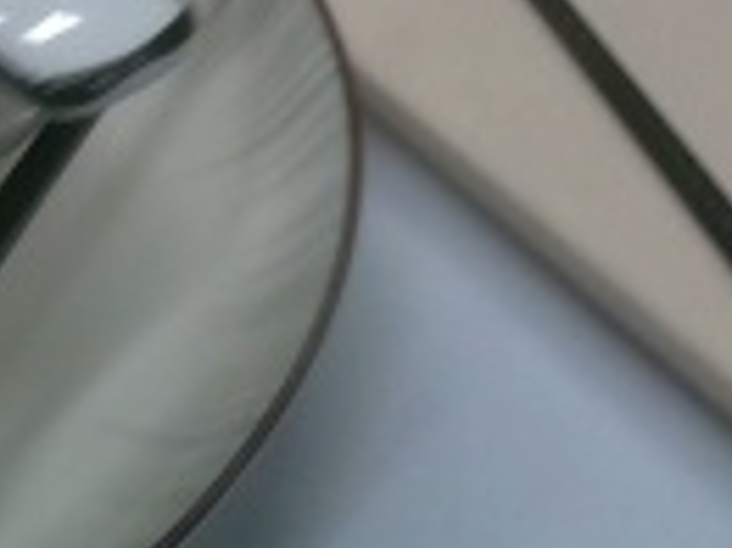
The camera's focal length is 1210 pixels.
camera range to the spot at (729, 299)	21.1 cm
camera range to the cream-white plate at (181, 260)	18.6 cm
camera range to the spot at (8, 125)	14.5 cm
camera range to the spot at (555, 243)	20.5 cm
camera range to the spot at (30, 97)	9.9 cm
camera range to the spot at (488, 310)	20.3 cm
